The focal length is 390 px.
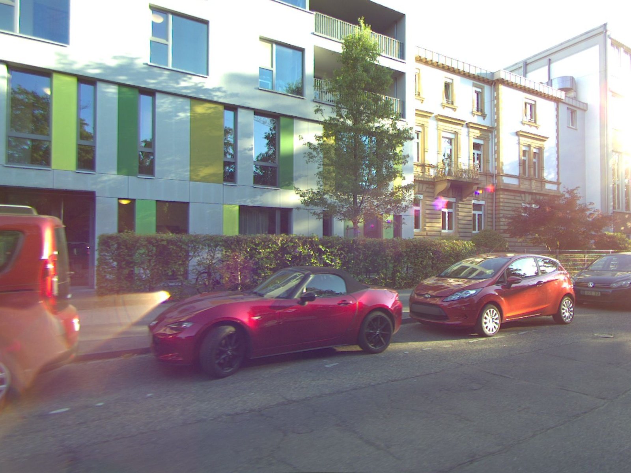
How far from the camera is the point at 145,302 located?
8.86 m

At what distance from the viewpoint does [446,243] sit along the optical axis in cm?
1493

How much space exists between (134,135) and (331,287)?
11.2 meters

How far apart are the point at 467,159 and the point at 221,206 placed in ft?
50.0

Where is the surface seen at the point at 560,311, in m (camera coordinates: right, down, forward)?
(5.14, 1.52, 8.00)

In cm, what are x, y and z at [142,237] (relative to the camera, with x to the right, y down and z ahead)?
(-433, 2, 986)

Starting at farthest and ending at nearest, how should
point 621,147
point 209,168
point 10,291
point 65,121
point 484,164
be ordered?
1. point 621,147
2. point 484,164
3. point 209,168
4. point 65,121
5. point 10,291

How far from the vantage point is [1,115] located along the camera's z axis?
11.9m

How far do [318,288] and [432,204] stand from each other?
18.9 m

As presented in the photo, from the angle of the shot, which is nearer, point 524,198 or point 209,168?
point 209,168

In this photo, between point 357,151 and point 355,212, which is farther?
point 355,212

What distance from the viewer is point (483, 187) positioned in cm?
2492

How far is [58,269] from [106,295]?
6.22 metres

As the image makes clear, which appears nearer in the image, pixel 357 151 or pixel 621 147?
pixel 357 151

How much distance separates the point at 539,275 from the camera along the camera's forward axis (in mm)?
7774

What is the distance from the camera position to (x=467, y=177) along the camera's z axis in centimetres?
2268

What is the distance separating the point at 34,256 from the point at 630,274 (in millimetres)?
12437

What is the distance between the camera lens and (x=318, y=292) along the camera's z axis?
214 inches

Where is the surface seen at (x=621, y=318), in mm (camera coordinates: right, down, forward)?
(6292, 1614, 7807)

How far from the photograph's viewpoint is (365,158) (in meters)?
15.0

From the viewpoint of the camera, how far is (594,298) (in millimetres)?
10869

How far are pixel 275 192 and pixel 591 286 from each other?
11230mm

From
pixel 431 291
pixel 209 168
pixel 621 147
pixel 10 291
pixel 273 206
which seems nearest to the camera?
pixel 10 291
